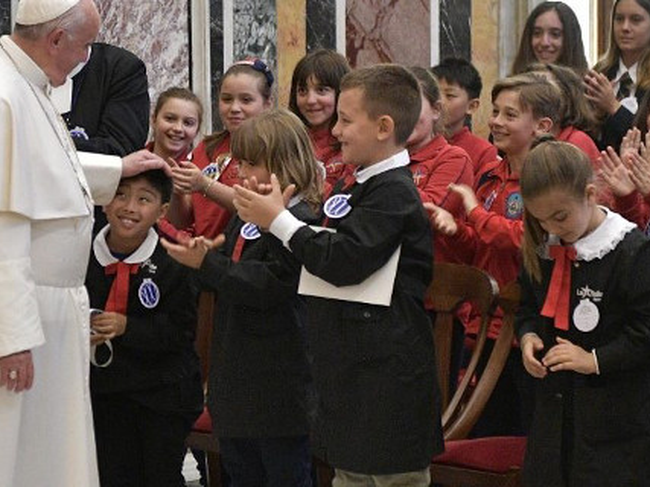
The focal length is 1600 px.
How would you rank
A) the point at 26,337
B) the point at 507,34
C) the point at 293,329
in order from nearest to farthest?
the point at 26,337 < the point at 293,329 < the point at 507,34

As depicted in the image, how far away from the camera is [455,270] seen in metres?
5.50

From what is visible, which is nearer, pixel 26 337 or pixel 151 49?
pixel 26 337

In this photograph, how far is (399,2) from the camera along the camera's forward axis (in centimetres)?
915

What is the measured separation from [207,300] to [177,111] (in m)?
1.00

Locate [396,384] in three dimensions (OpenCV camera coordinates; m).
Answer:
(0.21, 0.42, 4.84)

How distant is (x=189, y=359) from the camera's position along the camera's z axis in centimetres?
573

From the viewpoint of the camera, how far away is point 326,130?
6691 millimetres

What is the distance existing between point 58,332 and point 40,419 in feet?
0.89

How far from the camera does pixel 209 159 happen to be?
6.79m

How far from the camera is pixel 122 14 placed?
321 inches

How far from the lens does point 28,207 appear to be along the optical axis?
15.3 feet

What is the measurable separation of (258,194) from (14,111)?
2.63 feet

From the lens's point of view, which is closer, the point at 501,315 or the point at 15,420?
the point at 15,420

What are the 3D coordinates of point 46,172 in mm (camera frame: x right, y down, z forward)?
(-831, -211, 4755)

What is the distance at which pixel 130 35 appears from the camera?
26.9 ft

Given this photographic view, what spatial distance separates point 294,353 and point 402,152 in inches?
33.8

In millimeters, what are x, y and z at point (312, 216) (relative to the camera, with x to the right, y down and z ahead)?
(-41, -89, 5367)

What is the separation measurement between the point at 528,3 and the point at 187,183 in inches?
174

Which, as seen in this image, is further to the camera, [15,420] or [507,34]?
[507,34]

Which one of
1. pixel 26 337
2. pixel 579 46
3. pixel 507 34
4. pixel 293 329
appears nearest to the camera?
pixel 26 337

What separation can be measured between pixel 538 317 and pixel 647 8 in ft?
8.98

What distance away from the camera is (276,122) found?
5.50 metres
